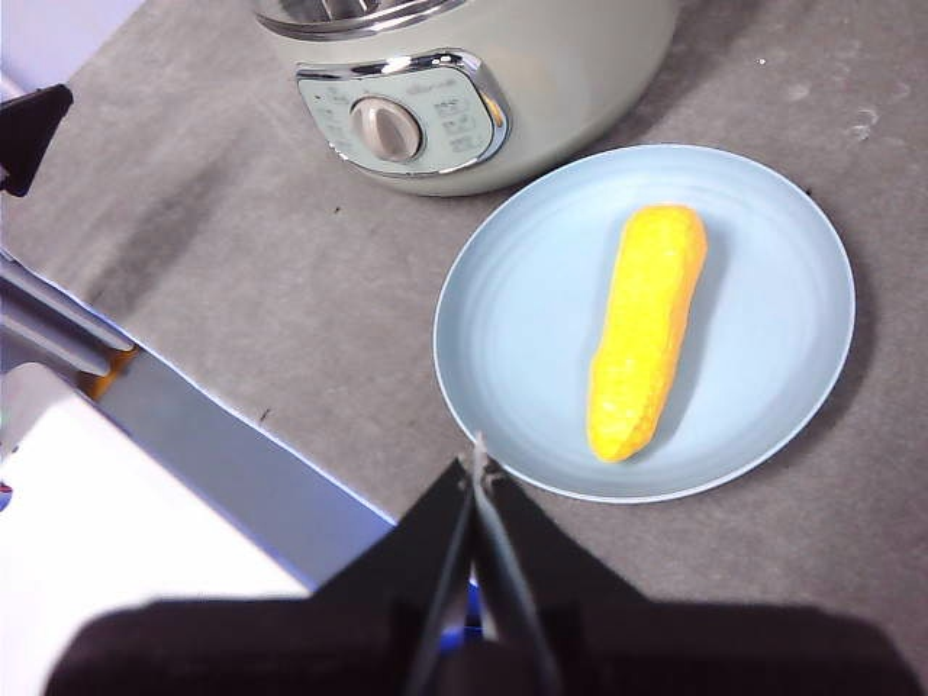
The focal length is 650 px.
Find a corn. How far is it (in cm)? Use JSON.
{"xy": [661, 253], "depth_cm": 30.5}
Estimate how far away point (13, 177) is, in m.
0.419
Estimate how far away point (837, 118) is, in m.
0.356
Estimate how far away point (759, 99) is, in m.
0.381
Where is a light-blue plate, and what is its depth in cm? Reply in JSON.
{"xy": [527, 286], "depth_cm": 36.9}
